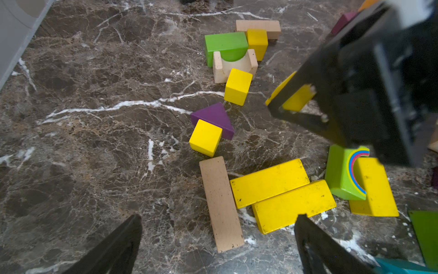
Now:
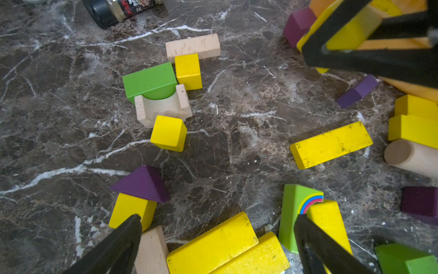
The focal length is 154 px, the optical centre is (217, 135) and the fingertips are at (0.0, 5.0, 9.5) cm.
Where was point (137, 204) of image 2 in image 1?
[213, 130]
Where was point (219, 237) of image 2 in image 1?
[276, 172]
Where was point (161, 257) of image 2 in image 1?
[226, 178]
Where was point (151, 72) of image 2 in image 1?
[227, 36]
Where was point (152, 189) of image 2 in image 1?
[226, 121]
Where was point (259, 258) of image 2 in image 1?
[310, 194]
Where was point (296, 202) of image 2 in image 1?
[346, 153]
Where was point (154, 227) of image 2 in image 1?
[219, 156]
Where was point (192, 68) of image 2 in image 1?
[261, 39]
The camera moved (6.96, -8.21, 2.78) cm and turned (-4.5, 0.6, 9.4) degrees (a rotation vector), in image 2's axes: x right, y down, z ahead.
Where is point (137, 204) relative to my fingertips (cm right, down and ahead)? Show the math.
In image 1: (213, 130)
Lens distortion: small
With the camera's turn undone = (213, 130) rotated by (4.5, -0.6, -9.4) degrees = (210, 119)
Shift in y = 119 − 204 = -85 px
Pixels from centre = 119 − 135 = -16 px
Depth = (focal length × move down − pixels from centre × move ahead) / shift = (154 × (-8.21) − (-16) × 2.78) / (-85) = (-1264.34 − (-44.48)) / (-85) = -1219.86 / (-85) = 14.4 cm
Right of the camera ≈ -7.5 cm
Down from the camera ≈ 6.0 cm
From the fingertips = (right, down, depth) − fingertips = (-7.5, 6.0, 14.4) − (0.0, 5.0, 9.5) = (-7.5, 1.0, 4.9) cm
Between the fingers? no
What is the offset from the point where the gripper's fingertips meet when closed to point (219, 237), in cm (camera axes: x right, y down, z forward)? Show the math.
In image 1: (276, 172)
Lens distortion: small
With the camera's turn undone = (276, 172) rotated by (4.5, -0.6, -9.4) degrees = (278, 150)
Shift in y = 150 − 237 = -87 px
Pixels from centre = 150 − 135 = 15 px
Depth = (focal length × move down − pixels from centre × move ahead) / shift = (154 × (-8.21) − 15 × 2.78) / (-87) = (-1264.34 − 41.7) / (-87) = -1306.04 / (-87) = 15.0 cm
Right of the camera ≈ 0.2 cm
Down from the camera ≈ 9.3 cm
From the fingertips = (right, down, depth) − fingertips = (0.2, 9.3, 15.0) − (0.0, 5.0, 9.5) = (0.2, 4.3, 5.5) cm
Between the fingers? no
